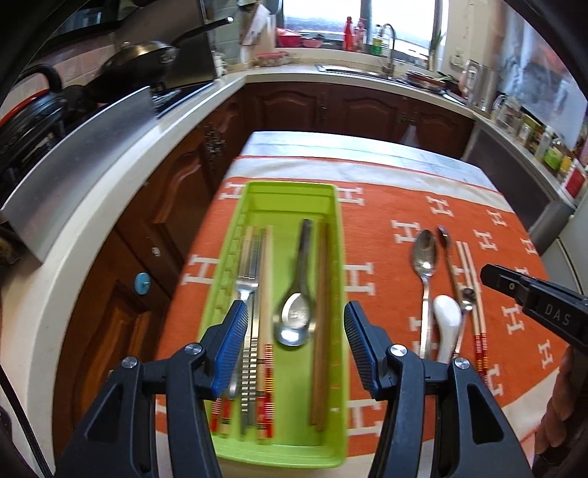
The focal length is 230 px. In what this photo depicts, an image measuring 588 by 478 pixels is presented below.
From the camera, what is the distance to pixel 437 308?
21.4cm

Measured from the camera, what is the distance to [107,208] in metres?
0.203

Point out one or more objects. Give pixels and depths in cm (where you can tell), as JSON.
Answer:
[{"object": "white ceramic spoon", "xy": [446, 324], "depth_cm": 19.3}, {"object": "big steel spoon", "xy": [424, 254], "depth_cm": 24.9}, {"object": "steel soup spoon", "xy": [295, 316], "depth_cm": 21.4}, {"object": "lime green utensil tray", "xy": [332, 235]}, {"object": "fork", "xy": [246, 291], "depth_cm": 23.0}, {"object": "white kitchen counter", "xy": [110, 191], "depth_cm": 20.6}]

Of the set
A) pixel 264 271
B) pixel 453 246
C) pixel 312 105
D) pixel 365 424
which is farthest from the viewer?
pixel 312 105

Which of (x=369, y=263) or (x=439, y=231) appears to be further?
(x=439, y=231)

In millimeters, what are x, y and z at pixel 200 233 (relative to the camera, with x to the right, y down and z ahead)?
(-124, -22, 288)

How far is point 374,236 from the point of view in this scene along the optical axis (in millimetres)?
289

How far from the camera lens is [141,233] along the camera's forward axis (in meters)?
0.309

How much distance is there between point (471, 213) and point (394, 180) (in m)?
0.173

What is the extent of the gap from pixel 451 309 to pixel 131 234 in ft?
1.463

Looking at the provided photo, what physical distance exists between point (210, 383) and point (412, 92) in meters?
1.099

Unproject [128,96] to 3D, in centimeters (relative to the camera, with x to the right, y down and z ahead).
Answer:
(-27.6, -25.7, 23.6)

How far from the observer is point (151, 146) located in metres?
0.276

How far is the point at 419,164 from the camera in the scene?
0.433 m

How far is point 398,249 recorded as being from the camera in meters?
0.276

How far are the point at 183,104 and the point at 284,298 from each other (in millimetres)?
529

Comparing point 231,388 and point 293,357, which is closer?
point 231,388

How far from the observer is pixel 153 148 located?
0.282 m
